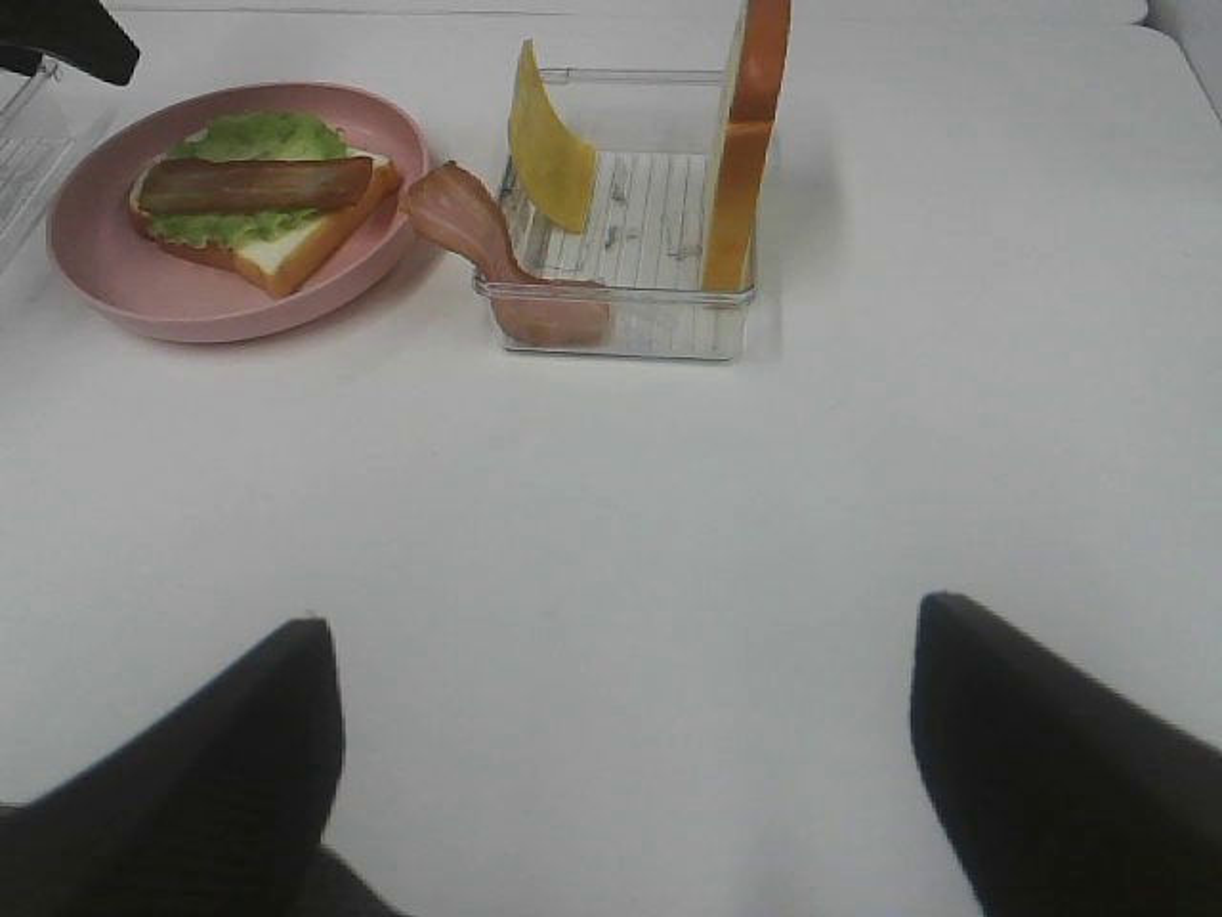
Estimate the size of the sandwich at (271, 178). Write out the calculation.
True size ≈ 11.1 cm
Edges: (191, 259), (325, 125)
Apparent size = √((325 − 191)² + (259 − 125)²) = 190 px
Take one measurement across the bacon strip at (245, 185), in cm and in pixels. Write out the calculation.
True size ≈ 12.5 cm
Edges: (142, 186), (367, 184)
Apparent size = √((367 − 142)² + (186 − 184)²) = 225 px
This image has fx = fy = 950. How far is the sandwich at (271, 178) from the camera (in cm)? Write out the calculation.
Distance = focal length × true size / apparent size = 950 × 11.1 / 190 = 55.5 cm
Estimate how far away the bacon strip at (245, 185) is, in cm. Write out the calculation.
Distance = focal length × true size / apparent size = 950 × 12.5 / 225 = 52.8 cm
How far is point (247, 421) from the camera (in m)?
0.46
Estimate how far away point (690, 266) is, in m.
0.52
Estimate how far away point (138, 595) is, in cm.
39.8
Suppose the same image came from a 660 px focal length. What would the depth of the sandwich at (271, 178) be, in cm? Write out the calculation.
Distance = focal length × true size / apparent size = 660 × 11.1 / 190 = 38.6 cm
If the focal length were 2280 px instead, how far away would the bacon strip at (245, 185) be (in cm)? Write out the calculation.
Distance = focal length × true size / apparent size = 2280 × 12.5 / 225 = 126.7 cm
